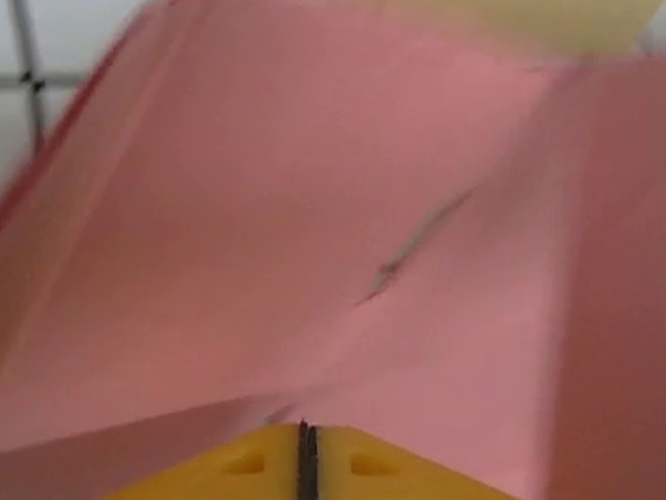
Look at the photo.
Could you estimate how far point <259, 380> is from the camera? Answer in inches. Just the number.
8.3
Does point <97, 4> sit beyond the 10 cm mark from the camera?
yes
